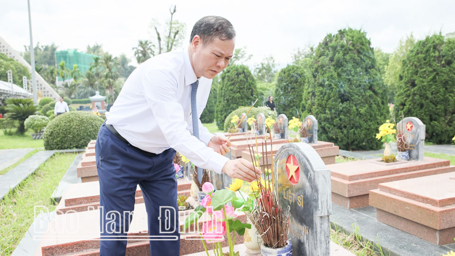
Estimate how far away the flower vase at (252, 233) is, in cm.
206.2
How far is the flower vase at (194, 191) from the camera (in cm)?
329.9
